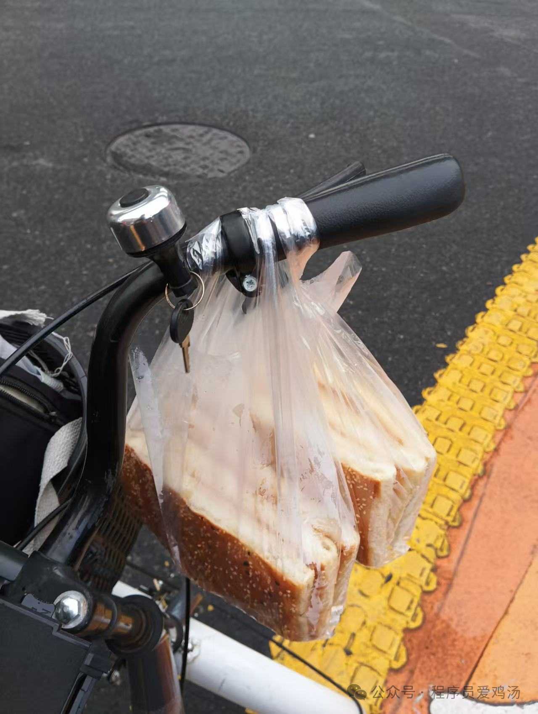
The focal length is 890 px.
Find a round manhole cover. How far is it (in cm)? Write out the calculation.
Location: (179, 151)
Opposite edges: (106, 150), (248, 151)
Size in pixels = √((248 − 106)² + (151 − 150)²) = 142 px
Real size ≈ 69.0 cm
Distance = focal length × real size / size in pixels = 890 × 69.0 / 142 = 432.5 cm
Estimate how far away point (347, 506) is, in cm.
129.2
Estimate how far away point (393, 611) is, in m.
2.29
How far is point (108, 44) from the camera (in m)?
5.60
